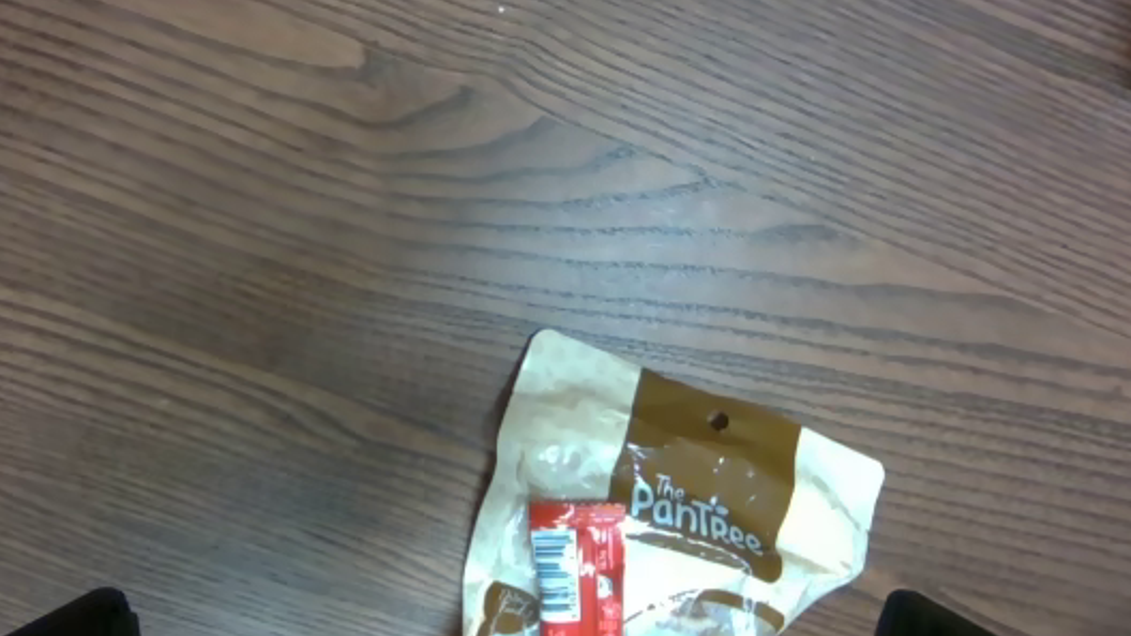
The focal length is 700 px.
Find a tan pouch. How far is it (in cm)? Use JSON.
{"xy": [720, 500], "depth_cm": 25.6}
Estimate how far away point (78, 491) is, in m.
0.264
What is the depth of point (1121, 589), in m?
0.296
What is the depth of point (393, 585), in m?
0.277
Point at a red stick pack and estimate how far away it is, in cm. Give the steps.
Pixel: (579, 626)
Endpoints: (543, 633), (622, 633)
Size in pixels = 622 − 543 = 79 px
Real size ≈ 2.8 cm
Depth = focal length × real size / size in pixels = 700 × 2.8 / 79 = 24.8 cm
